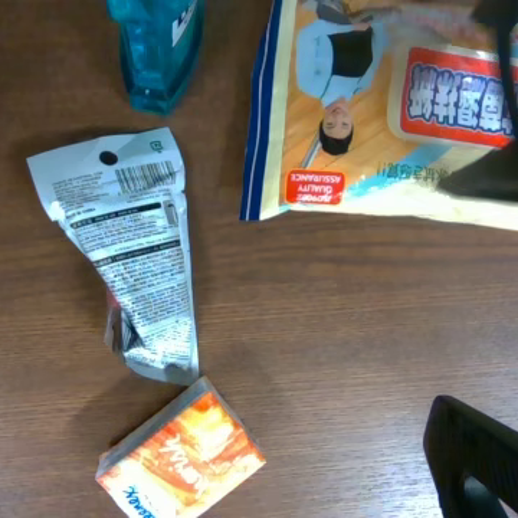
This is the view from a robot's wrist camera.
Prompt: From the wrist camera's point of view, how high or low is the packet located at (110,179) relative to the gripper's aim? Use a full sentence.
Response: The gripper's vertical error to the packet located at (110,179), expressed in its own frame, is 0.004 metres up.

Prompt: Measured only along the gripper's pointing direction, how far away from the fingertips is the packet located at (110,179)? Use a full sentence.
Response: For the fingertips to be even with the packet located at (110,179), the arm must advance 0.162 metres.

Prompt: left shift needed to align gripper with the packet located at (110,179)? Write 1 for yes and 0 for no.
Response: 1

